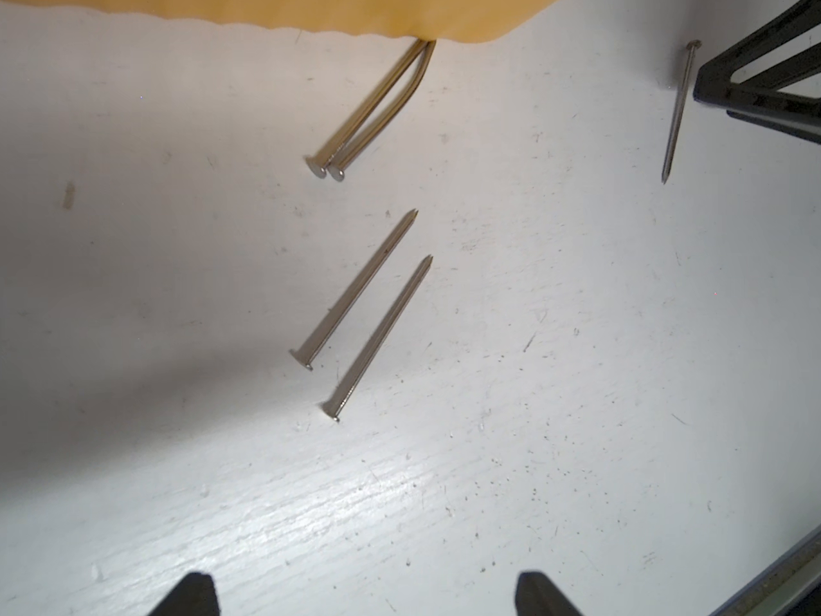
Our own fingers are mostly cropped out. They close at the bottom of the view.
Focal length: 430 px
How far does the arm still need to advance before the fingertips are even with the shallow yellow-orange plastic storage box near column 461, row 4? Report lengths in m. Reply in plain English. The axial distance from the jaws to the shallow yellow-orange plastic storage box near column 461, row 4 is 0.112 m.
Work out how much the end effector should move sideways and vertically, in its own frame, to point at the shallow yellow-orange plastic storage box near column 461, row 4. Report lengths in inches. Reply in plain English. To center the shallow yellow-orange plastic storage box near column 461, row 4 on the tool axis, the gripper moves 1.2 in right and 4.6 in up.
